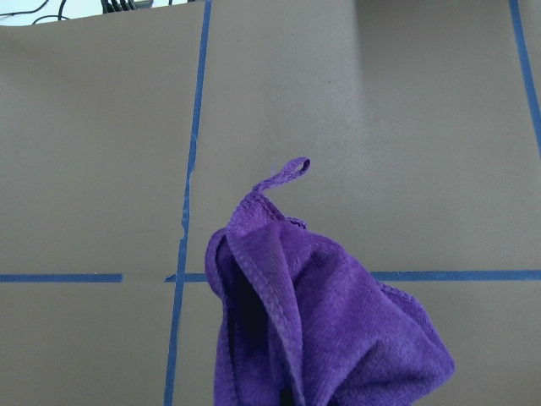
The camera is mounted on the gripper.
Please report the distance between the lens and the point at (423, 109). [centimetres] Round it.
44

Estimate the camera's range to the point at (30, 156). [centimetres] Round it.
52

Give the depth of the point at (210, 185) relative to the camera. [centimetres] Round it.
46

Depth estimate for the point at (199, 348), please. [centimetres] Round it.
41

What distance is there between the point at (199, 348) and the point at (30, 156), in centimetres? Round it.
35

